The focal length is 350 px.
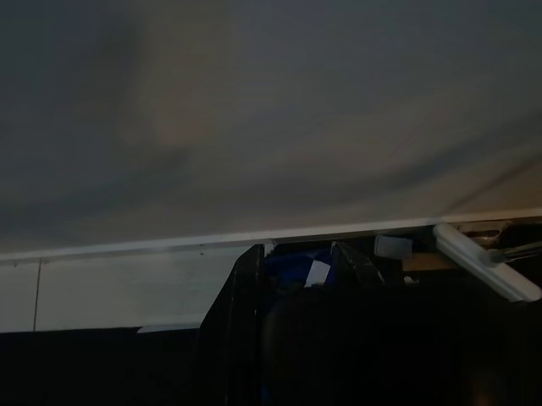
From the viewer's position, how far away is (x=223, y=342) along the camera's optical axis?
73 mm

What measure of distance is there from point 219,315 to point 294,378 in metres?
0.022

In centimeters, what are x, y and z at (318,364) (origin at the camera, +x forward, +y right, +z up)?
(6.4, 0.8, -3.0)

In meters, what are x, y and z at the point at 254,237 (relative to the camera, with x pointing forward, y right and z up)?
(0.576, -0.034, -0.057)

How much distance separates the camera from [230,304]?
80 mm

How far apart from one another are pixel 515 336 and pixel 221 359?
0.060 meters

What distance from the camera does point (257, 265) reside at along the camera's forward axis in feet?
0.316

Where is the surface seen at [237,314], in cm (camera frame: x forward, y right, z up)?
(7.7, -0.8, -2.5)

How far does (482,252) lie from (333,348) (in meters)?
0.541

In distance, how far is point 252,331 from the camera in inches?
2.92

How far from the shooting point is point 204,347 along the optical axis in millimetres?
74

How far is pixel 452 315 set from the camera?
70mm

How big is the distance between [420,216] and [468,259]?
94mm

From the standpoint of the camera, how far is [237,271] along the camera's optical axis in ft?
0.307

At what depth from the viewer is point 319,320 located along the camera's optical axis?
7.0 centimetres

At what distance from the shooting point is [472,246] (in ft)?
1.724

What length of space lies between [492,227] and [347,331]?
636 millimetres
